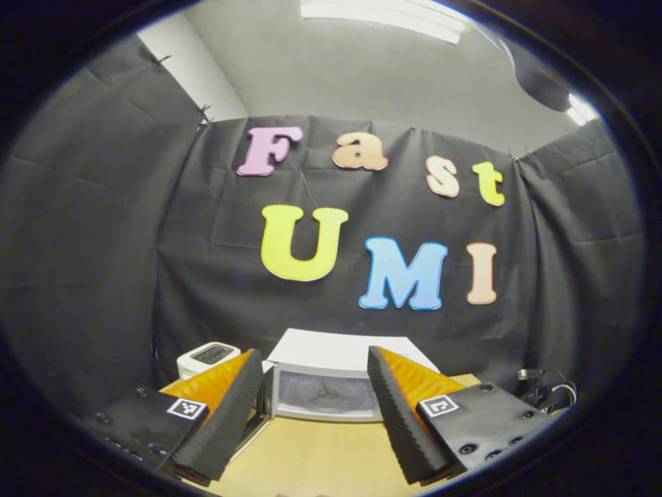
Q1. Please report the distance between the lens and pixel (x=149, y=310). Use millimetres.
A1. roughly 691 mm

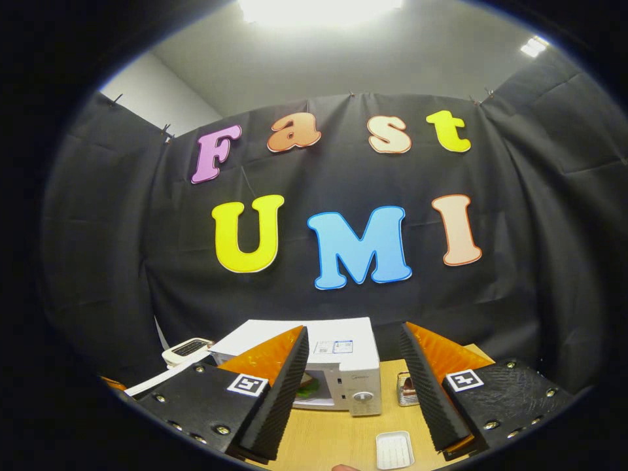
Q2. Please report the distance between the lens and pixel (x=272, y=265). Use millimetres.
A2. roughly 750 mm

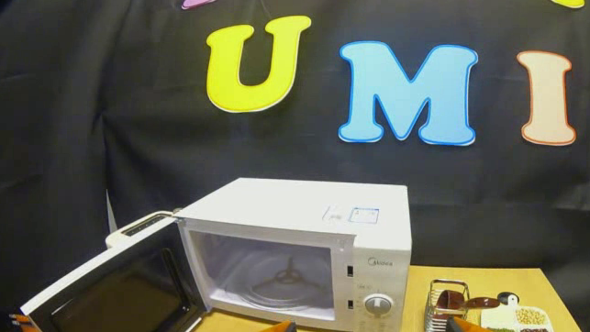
Q3. Please report the distance between the lens and pixel (x=505, y=249). Use millimetres.
A3. roughly 623 mm

